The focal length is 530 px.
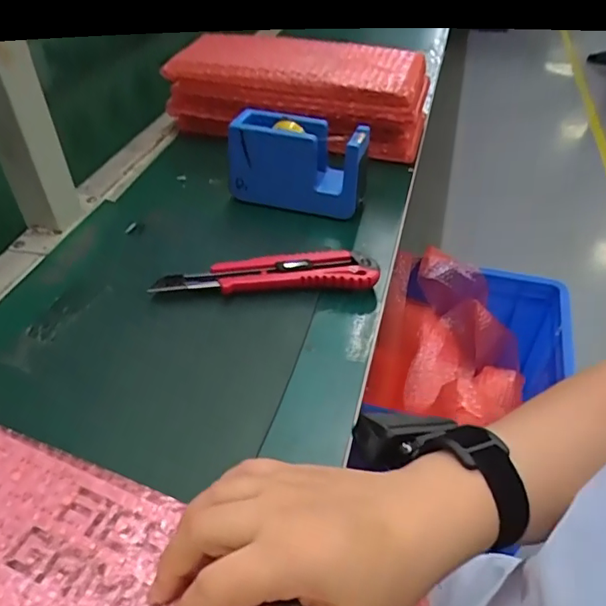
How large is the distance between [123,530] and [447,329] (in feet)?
2.912

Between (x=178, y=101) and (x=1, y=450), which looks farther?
(x=178, y=101)

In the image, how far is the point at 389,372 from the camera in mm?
1008

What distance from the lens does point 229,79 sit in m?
0.600

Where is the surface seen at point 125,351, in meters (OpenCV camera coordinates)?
(-0.133, 0.036, 0.400)

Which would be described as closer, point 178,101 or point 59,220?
point 59,220

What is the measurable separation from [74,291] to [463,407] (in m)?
0.564

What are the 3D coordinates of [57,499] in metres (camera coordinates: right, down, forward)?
(-0.139, 0.111, 0.303)

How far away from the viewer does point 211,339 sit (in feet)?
1.364

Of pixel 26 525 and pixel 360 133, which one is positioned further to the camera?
pixel 360 133

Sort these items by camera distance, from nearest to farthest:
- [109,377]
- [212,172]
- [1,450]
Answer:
[1,450] < [109,377] < [212,172]

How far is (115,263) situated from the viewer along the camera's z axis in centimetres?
47.4

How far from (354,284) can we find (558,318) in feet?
2.393

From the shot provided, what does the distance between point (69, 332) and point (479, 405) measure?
0.593m

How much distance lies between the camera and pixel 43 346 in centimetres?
39.0

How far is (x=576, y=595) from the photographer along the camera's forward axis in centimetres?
18.9

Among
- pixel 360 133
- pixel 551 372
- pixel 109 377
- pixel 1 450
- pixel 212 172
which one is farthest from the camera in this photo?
pixel 551 372

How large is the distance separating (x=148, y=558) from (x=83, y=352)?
167 millimetres

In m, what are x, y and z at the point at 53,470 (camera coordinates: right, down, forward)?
(-0.147, 0.099, 0.315)

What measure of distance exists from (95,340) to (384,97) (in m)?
0.385

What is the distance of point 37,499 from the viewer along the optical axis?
303 mm

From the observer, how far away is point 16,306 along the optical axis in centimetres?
41.6

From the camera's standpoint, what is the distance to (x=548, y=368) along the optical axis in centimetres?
101.6
